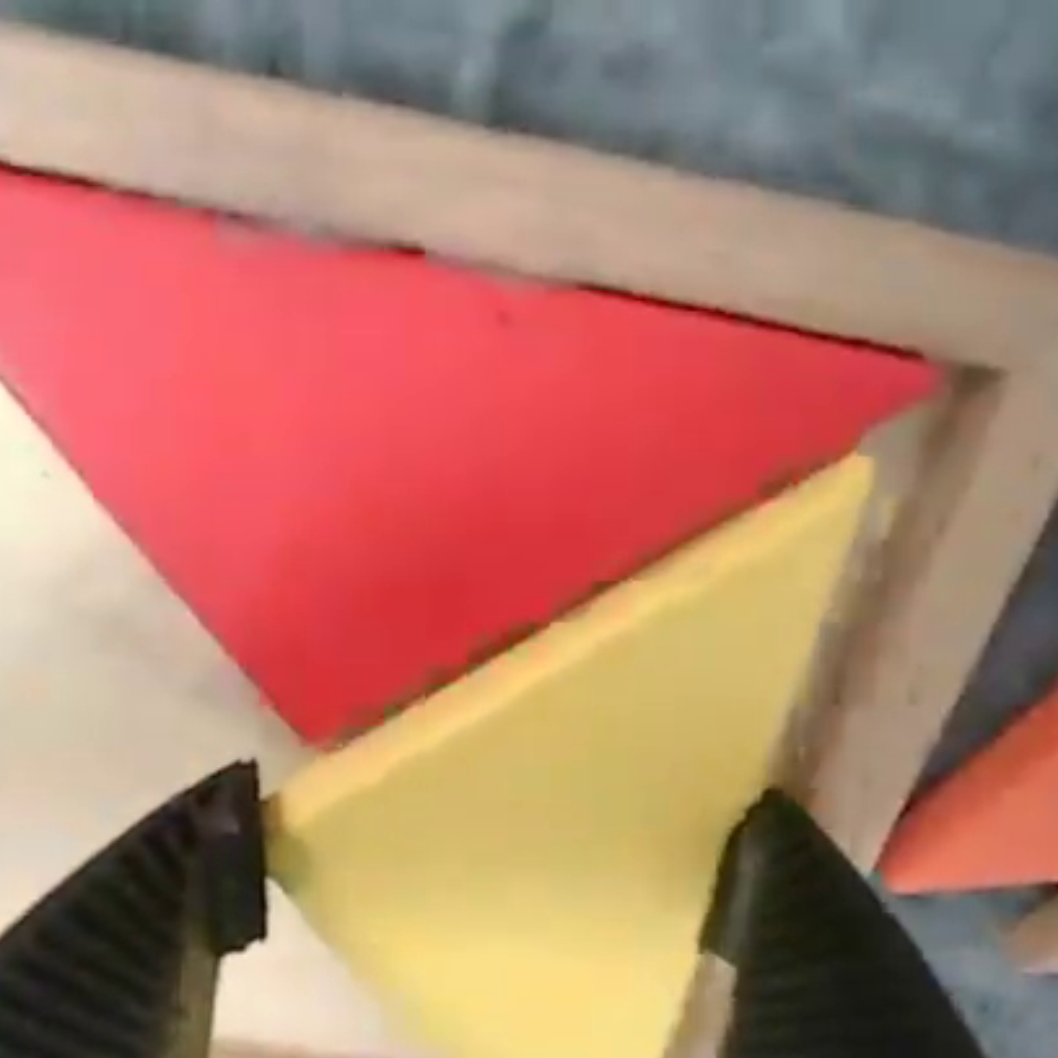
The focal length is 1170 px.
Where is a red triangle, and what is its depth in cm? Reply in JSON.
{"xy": [379, 460], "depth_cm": 10.3}
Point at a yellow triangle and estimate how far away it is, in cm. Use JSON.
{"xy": [506, 849], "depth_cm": 11.4}
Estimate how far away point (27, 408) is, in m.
0.10
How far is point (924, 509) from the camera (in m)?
0.11
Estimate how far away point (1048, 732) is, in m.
0.12
